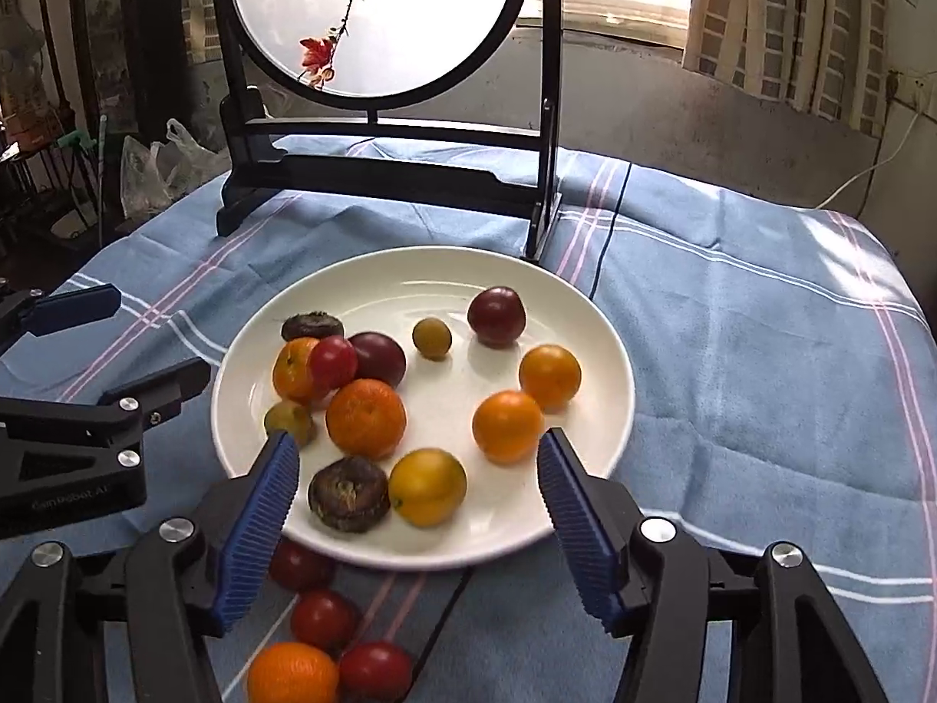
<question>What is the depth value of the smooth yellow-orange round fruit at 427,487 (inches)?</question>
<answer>8.2</answer>
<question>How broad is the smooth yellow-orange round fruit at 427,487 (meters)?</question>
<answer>0.036</answer>
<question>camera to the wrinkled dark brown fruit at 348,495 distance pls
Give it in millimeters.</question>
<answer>217</answer>
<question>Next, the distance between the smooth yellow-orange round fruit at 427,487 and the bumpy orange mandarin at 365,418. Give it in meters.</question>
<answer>0.054</answer>
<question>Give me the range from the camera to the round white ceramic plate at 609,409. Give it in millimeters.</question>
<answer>251</answer>
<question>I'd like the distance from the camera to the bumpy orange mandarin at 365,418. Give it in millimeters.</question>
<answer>243</answer>
